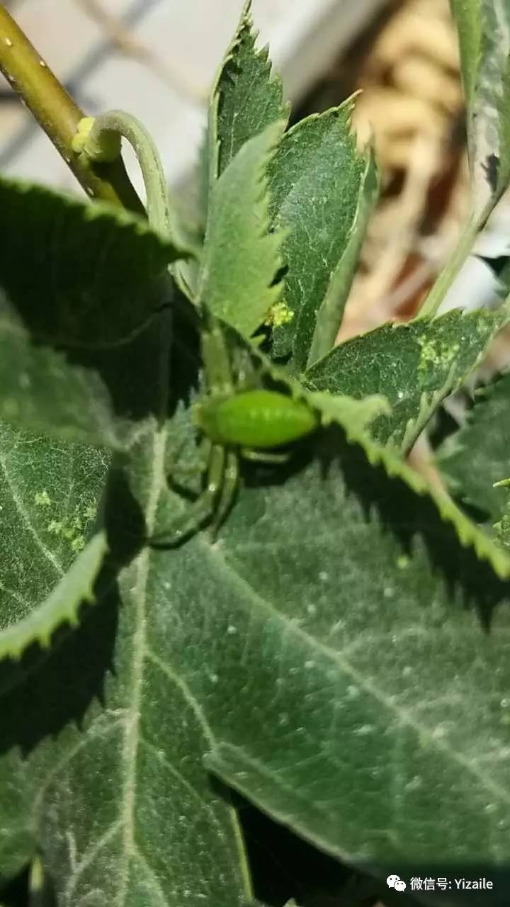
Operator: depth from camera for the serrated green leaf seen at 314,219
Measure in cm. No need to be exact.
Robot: I'd estimate 9 centimeters.
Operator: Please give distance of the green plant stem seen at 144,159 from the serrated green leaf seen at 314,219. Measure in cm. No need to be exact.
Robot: Roughly 2 centimeters in a straight line.
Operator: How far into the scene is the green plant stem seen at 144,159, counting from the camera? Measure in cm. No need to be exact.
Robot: Close to 8 centimeters.
